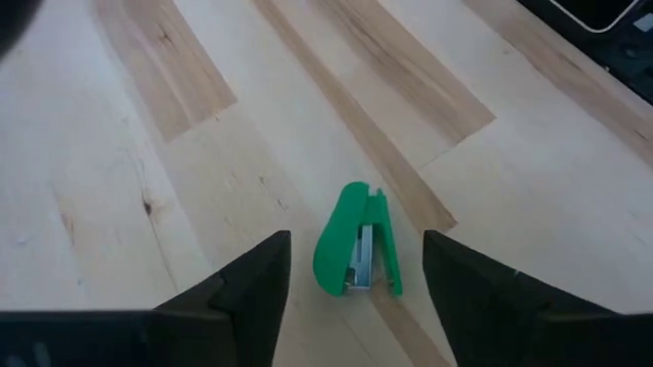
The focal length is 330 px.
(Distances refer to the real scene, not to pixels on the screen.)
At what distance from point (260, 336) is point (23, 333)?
1.81 inches

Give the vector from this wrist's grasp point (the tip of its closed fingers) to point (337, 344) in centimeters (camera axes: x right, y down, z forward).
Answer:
(-0.7, 3.5, 0.4)

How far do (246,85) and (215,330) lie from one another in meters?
0.127

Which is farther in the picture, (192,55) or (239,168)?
(192,55)

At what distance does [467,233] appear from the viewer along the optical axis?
0.123 meters

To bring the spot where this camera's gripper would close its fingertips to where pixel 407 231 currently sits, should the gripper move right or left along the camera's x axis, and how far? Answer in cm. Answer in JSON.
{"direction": "right", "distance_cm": 2.0}

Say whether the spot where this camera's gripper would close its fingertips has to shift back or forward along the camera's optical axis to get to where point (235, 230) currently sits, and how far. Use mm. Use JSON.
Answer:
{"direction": "forward", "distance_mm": 21}

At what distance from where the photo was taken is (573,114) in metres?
0.137

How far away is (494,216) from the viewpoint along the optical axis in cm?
12.5

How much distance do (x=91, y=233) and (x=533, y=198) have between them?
177mm

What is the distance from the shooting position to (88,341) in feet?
0.117

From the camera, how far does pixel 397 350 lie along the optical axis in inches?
4.38

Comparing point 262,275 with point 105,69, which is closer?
point 262,275

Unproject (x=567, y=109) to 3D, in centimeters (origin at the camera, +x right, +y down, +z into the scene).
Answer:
(10.1, -3.3, 13.8)

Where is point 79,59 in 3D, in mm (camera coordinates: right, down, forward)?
(-129, -66, 169)

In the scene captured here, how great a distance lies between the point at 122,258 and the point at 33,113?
0.308 ft

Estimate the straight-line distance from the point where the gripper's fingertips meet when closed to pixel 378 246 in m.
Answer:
0.013

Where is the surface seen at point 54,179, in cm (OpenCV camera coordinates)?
(-12.1, -0.3, 14.5)

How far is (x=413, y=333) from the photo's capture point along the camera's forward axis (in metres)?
0.113

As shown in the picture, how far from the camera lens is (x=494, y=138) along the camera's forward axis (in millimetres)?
136

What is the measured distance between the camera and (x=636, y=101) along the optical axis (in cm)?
13.7

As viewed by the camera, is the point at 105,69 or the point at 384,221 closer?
the point at 384,221

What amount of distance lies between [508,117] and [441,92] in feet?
0.098

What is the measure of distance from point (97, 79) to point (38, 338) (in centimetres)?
16.9

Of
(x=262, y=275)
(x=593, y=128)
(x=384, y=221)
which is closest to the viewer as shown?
(x=262, y=275)

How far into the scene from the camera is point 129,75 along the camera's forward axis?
0.163 meters

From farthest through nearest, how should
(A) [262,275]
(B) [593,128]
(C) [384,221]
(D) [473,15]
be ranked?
(D) [473,15] → (B) [593,128] → (C) [384,221] → (A) [262,275]
